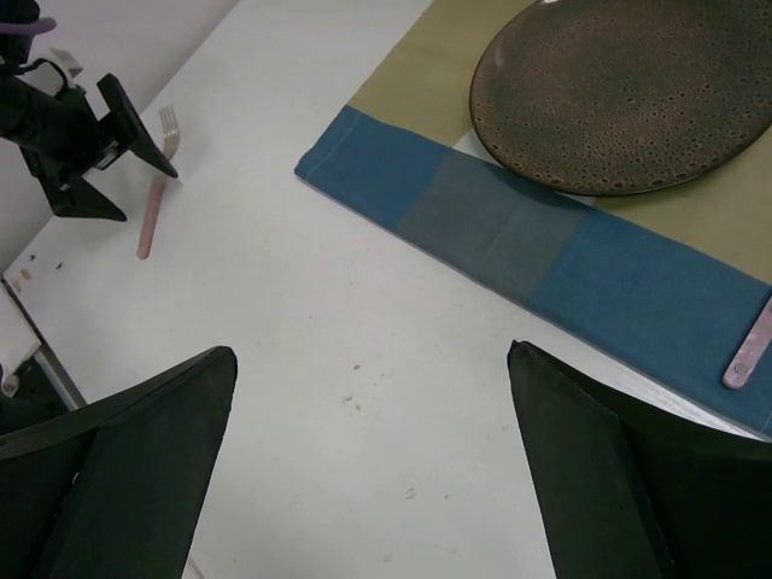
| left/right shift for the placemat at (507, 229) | 0.104 metres to the right. |
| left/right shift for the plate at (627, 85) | 0.208 metres to the right. |
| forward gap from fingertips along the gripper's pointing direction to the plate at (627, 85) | 0.306 metres. |
